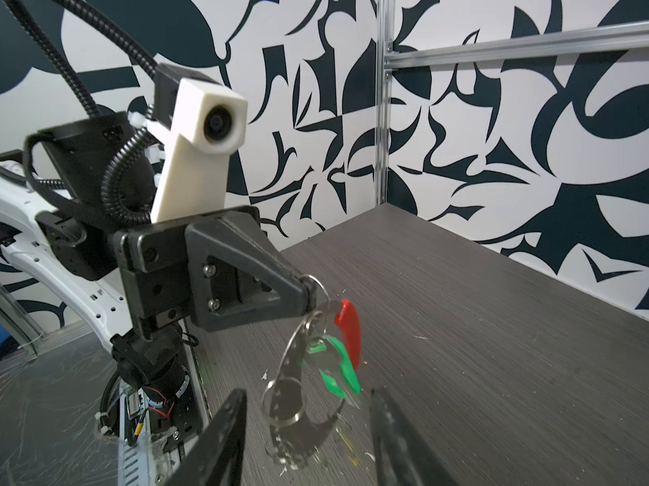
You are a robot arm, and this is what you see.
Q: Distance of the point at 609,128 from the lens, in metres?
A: Roughly 0.501 metres
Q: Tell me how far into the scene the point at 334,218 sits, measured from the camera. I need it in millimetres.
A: Roughly 953 millimetres
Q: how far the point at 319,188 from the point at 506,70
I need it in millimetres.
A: Roughly 517 millimetres
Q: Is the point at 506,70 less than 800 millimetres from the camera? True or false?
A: True
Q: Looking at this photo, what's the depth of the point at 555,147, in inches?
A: Roughly 22.4 inches
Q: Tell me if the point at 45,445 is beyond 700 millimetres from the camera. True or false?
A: False
